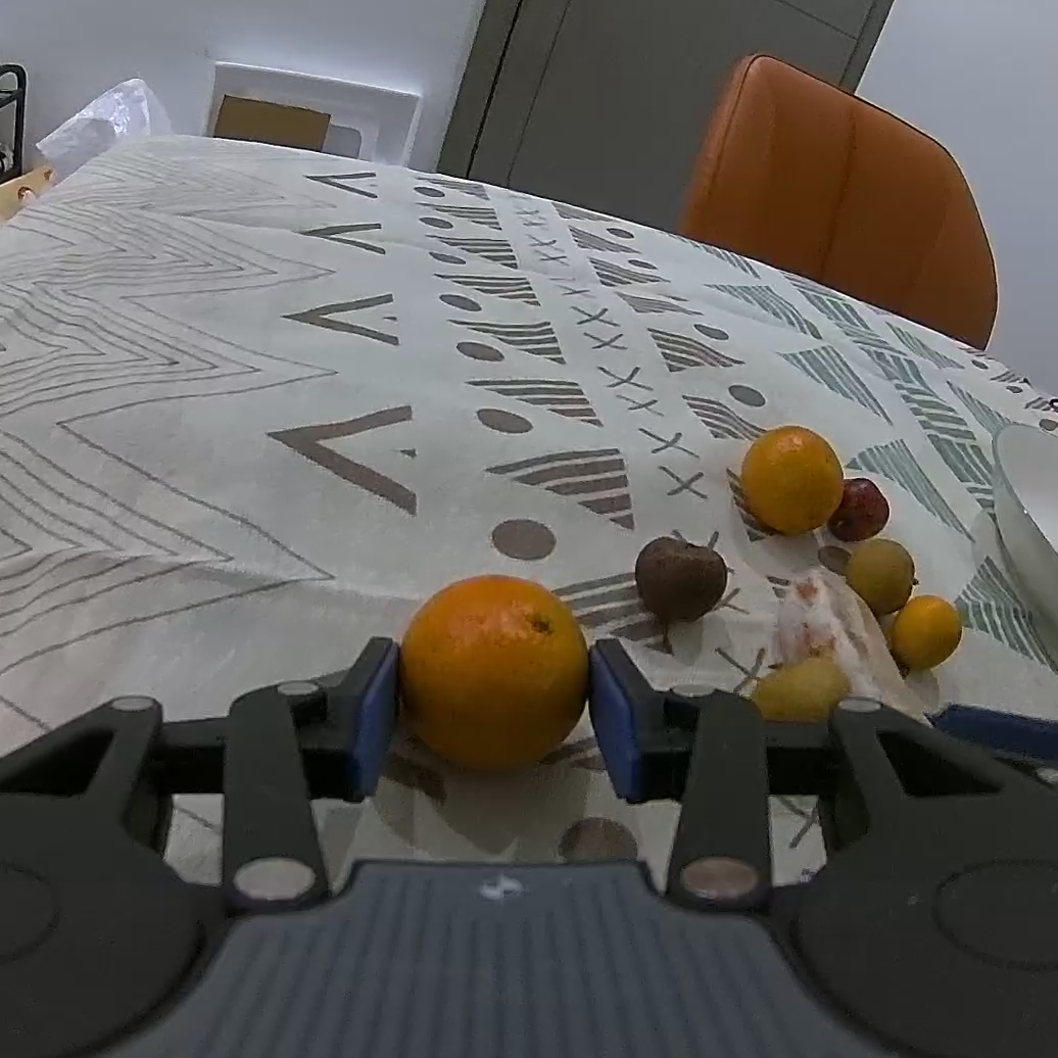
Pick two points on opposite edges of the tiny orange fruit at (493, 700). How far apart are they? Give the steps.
Actual size ≈ 3.9 cm
Opposite edges: (493, 576), (493, 770)
Size in the image = 770 - 576 = 194 px
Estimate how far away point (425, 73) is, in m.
1.49
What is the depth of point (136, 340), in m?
0.24
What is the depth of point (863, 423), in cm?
35.3
